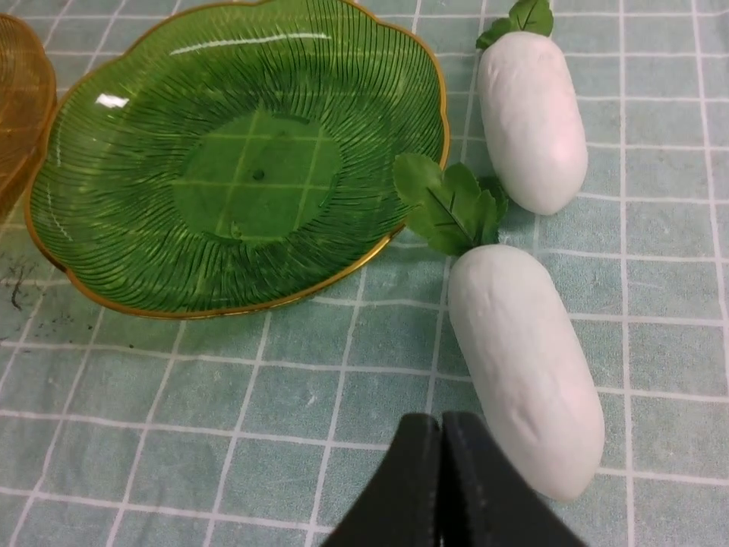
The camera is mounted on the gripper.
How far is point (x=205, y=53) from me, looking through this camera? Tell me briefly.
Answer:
The distance from the camera to point (x=205, y=53) is 18.6 inches.
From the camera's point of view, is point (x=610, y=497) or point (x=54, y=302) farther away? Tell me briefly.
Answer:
Between point (x=54, y=302) and point (x=610, y=497), the greater distance from the camera belongs to point (x=54, y=302).
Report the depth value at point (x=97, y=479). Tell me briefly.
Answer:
The estimated depth of point (x=97, y=479) from the camera is 13.9 inches.
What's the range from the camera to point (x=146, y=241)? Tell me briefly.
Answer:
Looking through the camera, point (x=146, y=241) is about 16.8 inches away.
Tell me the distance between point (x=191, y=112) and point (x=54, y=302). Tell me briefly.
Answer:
A straight line from point (x=191, y=112) to point (x=54, y=302) would be 6.0 inches long.
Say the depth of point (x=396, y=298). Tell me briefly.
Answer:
Point (x=396, y=298) sits 14.8 inches from the camera.
